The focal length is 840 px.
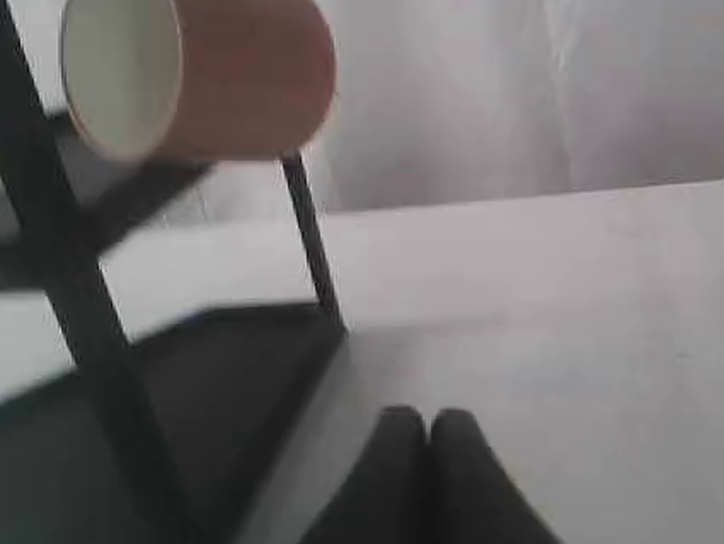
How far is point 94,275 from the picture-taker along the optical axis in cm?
34.2

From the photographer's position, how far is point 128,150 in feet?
1.152

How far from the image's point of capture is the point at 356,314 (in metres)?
0.596

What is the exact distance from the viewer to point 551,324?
1.742ft

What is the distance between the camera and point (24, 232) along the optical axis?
32.2cm

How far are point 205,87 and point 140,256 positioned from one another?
0.478 metres

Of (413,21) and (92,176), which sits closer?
(92,176)

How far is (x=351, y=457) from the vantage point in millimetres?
451

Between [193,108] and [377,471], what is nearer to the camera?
[377,471]

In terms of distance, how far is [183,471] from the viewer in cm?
44.5

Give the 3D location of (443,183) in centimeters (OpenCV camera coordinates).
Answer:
(8.3, -9.0, 84.7)

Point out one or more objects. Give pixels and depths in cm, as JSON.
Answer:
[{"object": "table", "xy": [695, 353], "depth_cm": 47.1}, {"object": "pink mug", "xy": [203, 53], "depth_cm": 33.0}, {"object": "rack post", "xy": [40, 215], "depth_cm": 32.1}]

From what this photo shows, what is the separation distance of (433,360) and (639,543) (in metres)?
0.189

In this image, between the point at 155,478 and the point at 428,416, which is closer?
the point at 155,478

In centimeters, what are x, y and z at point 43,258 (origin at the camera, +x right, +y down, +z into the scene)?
(-11.9, -0.5, 32.6)

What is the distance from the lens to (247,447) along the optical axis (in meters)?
0.457

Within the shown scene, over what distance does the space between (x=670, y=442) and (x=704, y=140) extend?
428 mm

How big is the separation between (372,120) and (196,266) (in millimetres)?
233
